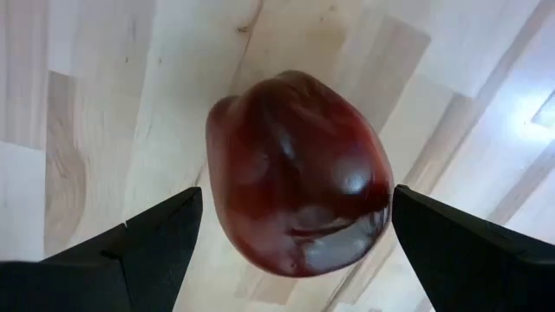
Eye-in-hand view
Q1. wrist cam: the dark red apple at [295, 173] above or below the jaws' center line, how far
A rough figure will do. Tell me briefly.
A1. Roughly 17 mm up.

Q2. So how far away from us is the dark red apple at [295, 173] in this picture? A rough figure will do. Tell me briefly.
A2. Close to 93 mm.

